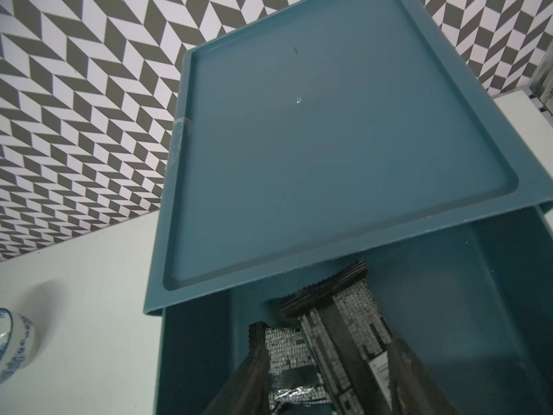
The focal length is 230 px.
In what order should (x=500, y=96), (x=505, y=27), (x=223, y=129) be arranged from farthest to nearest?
(x=500, y=96)
(x=505, y=27)
(x=223, y=129)

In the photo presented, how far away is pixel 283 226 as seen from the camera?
115 mm

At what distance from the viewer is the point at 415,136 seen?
0.11 metres

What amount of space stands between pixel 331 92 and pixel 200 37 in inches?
7.92

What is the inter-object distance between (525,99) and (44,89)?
659 mm

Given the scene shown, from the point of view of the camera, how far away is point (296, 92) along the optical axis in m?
0.15

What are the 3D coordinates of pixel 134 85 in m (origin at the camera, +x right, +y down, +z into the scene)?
(-0.166, -0.135, 0.309)

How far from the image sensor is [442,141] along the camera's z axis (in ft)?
0.33

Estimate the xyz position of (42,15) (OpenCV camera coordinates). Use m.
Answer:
(-0.211, -0.163, 0.252)

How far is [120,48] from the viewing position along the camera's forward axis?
276 mm

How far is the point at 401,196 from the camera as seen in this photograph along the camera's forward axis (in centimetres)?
9.8

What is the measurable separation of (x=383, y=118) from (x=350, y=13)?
100 mm

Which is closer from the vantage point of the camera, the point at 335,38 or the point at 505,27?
the point at 335,38

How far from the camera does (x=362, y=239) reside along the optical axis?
9.2 cm

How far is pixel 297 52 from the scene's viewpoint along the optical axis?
16.9 cm

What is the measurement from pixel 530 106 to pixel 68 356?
83.0cm

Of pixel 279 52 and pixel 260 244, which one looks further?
pixel 279 52
